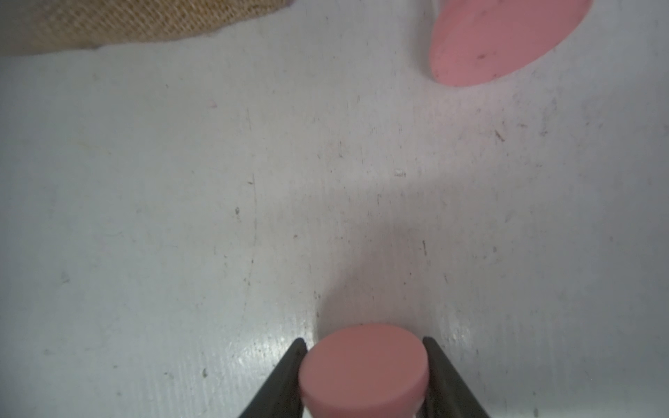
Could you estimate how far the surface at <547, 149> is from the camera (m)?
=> Depth: 0.093 meters.
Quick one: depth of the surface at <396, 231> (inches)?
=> The surface at <396, 231> sits about 3.9 inches away.
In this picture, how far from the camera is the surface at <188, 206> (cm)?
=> About 10.8 centimeters.
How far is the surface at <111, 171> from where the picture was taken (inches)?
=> Roughly 4.4 inches from the viewpoint.
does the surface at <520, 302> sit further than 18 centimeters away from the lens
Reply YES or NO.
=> NO.
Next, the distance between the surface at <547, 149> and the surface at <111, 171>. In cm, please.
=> That's roughly 19.3 centimeters.
